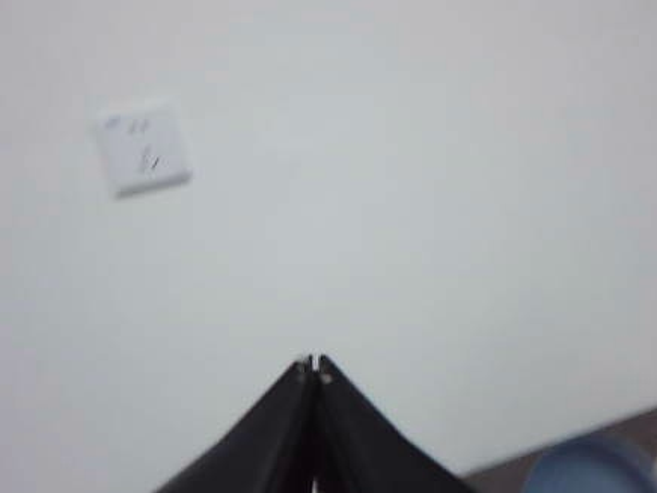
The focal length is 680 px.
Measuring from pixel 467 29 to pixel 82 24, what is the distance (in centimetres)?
44.1

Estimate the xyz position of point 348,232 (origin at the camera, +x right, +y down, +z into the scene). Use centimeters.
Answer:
(2.4, -1.6, 80.8)

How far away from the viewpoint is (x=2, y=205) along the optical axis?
0.703 m

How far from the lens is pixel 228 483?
0.278 feet

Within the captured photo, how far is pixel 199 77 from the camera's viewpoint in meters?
0.751

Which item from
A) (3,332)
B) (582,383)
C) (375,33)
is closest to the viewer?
(3,332)

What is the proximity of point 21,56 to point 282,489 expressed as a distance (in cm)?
71.7

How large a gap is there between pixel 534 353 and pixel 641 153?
0.956ft

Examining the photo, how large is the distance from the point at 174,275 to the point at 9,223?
176 mm

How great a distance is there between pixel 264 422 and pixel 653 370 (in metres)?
0.880

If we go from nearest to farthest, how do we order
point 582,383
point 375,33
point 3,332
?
point 3,332 → point 375,33 → point 582,383

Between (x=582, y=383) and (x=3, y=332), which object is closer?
(x=3, y=332)

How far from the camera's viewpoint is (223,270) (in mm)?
773

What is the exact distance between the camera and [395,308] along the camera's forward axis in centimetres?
82.7

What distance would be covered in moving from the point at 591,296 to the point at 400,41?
396 millimetres

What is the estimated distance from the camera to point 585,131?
869 millimetres

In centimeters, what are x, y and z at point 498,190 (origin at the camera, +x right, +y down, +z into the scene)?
(20.9, -6.9, 84.8)

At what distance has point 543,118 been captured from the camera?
856mm

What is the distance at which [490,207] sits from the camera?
0.847 m

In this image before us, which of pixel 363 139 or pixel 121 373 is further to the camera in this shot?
pixel 363 139

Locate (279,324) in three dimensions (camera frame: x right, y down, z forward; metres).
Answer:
(-0.057, 0.091, 0.794)

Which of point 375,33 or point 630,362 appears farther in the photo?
point 630,362

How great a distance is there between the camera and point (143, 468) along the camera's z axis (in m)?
0.760
